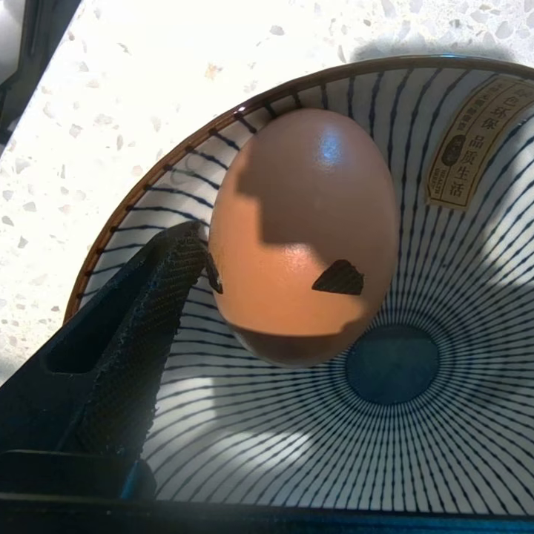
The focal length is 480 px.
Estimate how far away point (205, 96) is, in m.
0.132
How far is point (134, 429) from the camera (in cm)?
9.1
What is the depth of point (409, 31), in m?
0.132
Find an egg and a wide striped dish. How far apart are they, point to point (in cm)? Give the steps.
Egg: pixel (304, 217), depth: about 9.5 cm
Wide striped dish: pixel (472, 436), depth: about 16.7 cm
Difference across the image: about 8.7 cm
Depth difference = 16.7 - 9.5 = 7.2 cm
Straight-line distance = sqrt(difference across the image^2 + depth difference^2) = sqrt(8.7^2 + 7.2^2) = 11.3 cm
